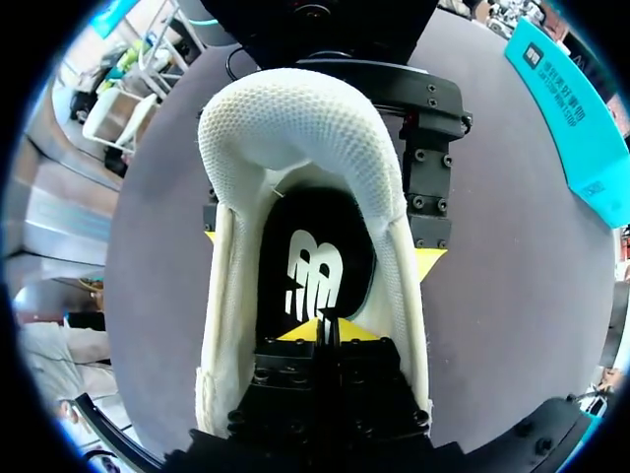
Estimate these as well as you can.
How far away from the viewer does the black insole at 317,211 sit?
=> Maybe 9.9 centimeters.
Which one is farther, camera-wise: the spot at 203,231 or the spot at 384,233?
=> That's the spot at 203,231.
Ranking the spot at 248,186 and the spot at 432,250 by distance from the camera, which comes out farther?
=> the spot at 432,250
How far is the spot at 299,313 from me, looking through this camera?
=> Looks like 10.5 centimeters.
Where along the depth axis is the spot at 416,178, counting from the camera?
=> Depth: 8.0 centimeters.
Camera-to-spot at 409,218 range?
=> I'd estimate 8.0 centimeters.
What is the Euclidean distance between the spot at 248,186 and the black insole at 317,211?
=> Estimated: 4.2 centimeters.
